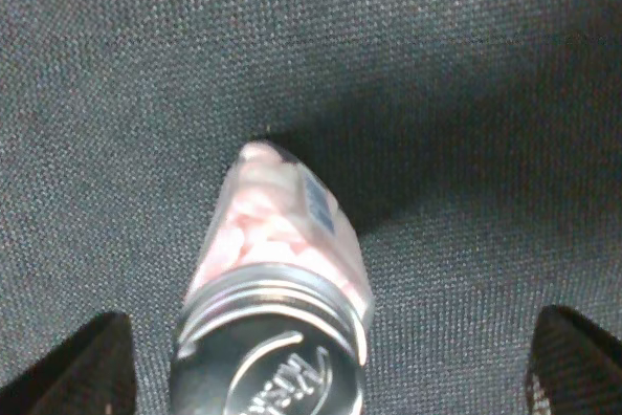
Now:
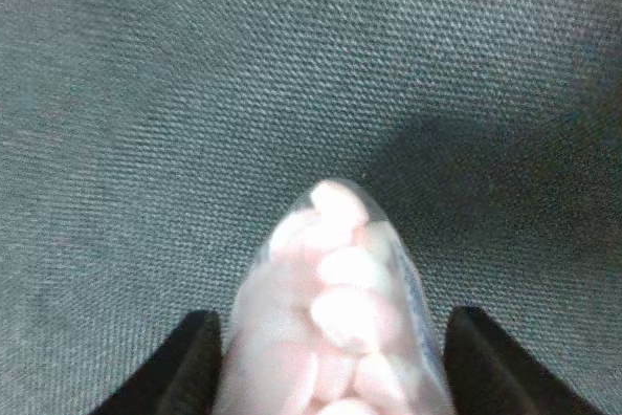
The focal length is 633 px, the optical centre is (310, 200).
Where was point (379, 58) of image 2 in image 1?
[237, 4]
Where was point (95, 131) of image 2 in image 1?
[2, 162]
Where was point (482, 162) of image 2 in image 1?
[377, 75]
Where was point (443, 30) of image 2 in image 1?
out of view
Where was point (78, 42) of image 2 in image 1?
out of view
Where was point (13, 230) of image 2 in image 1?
out of view
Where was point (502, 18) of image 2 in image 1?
out of view
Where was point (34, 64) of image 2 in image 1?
out of view
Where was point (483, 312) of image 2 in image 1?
on the gripper
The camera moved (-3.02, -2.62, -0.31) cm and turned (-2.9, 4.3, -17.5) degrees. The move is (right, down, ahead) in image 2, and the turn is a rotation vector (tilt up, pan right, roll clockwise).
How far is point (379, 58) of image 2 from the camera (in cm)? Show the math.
In image 1: (237, 4)
Lens distortion: small
With the camera's turn undone = (237, 4) rotated by (2.9, -4.3, 17.5) degrees = (257, -54)
Disparity in x = 257 - 379 = -122 px
Pixels from centre = 257 - 310 = -53 px
Depth = (focal length * move right - pixels from centre * move ahead) / disparity = (633 * (-3.02) - (-53) * (-0.31)) / (-122) = (-1911.66 - 16.43) / (-122) = -1928.09 / (-122) = 15.8 cm
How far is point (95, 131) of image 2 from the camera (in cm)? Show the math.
In image 1: (2, 162)
Lens distortion: small
With the camera's turn undone = (2, 162) rotated by (2.9, -4.3, 17.5) degrees = (-29, 25)
Disparity in x = -29 - 95 = -124 px
Pixels from centre = -29 - 310 = -339 px
Depth = (focal length * move right - pixels from centre * move ahead) / disparity = (633 * (-3.02) - (-339) * (-0.31)) / (-124) = (-1911.66 - 105.09) / (-124) = -2016.75 / (-124) = 16.3 cm
